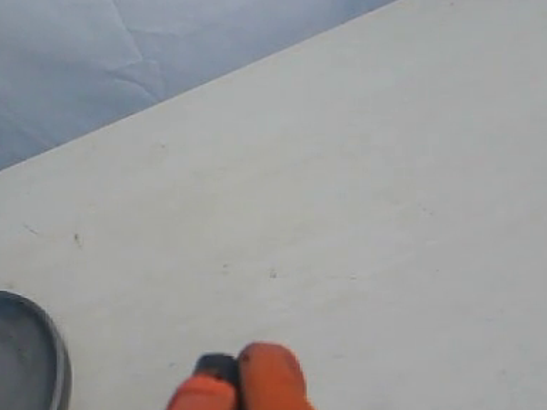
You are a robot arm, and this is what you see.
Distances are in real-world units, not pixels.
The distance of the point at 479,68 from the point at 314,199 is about 16.8 cm.
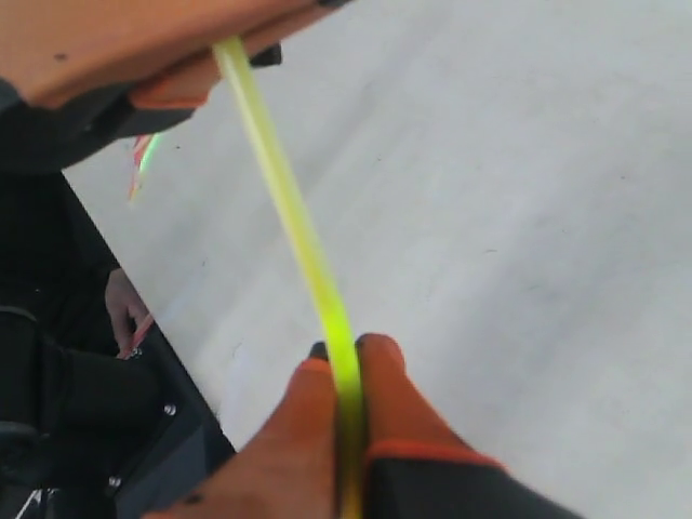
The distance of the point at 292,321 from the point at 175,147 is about 29.3 cm.
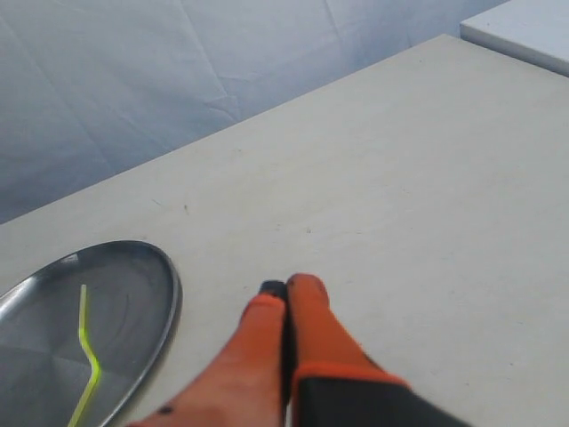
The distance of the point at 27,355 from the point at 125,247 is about 12.8 cm.
